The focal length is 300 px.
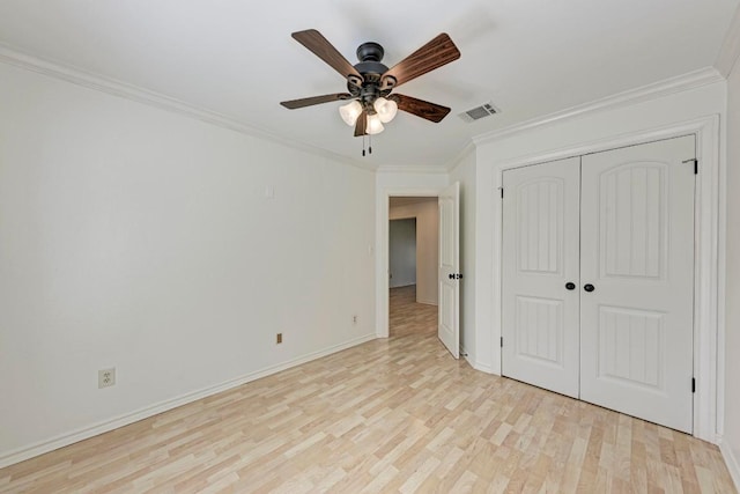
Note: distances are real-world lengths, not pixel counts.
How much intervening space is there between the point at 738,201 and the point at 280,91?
283 cm

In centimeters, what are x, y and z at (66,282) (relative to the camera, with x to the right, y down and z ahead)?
(-195, 23, 195)

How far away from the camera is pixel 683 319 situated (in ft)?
6.74

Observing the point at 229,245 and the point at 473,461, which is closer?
the point at 473,461

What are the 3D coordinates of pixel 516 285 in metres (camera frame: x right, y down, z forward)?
(1.37, 0.36, 2.86)

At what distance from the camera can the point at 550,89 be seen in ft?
7.01

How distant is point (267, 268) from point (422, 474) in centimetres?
214

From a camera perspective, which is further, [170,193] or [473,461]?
[170,193]

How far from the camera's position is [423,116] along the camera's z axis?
1934 millimetres

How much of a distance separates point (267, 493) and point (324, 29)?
2394 mm

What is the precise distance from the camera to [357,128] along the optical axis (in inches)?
79.5

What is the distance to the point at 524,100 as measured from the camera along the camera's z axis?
228 centimetres

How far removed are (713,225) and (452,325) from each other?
227cm

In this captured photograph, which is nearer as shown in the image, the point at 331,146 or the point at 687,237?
the point at 687,237

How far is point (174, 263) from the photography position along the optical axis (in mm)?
2416

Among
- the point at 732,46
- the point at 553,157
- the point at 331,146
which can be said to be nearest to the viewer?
the point at 732,46

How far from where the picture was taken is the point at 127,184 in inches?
86.2

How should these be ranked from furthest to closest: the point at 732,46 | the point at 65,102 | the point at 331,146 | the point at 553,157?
the point at 331,146, the point at 553,157, the point at 65,102, the point at 732,46

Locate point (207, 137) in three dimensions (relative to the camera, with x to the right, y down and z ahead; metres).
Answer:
(-1.39, -0.94, 2.61)

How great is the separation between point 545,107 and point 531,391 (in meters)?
2.38

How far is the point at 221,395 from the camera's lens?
263 centimetres

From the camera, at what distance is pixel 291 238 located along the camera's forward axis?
10.6 ft

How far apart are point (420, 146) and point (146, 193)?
2.55 m
